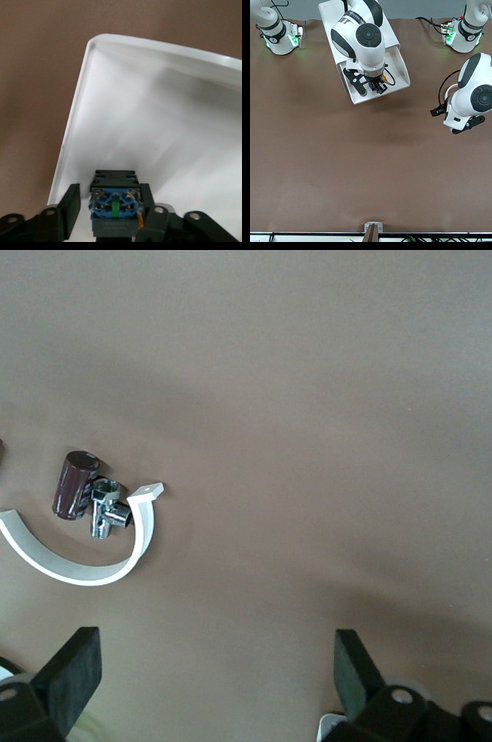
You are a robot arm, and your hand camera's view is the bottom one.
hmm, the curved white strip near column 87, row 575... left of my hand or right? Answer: left
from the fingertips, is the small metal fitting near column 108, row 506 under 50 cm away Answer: yes
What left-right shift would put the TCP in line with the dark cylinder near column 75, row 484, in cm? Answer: left by 13.8 cm
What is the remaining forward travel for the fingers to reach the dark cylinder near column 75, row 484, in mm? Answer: about 193 mm
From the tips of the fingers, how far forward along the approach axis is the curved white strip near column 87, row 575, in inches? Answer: about 9.7 in
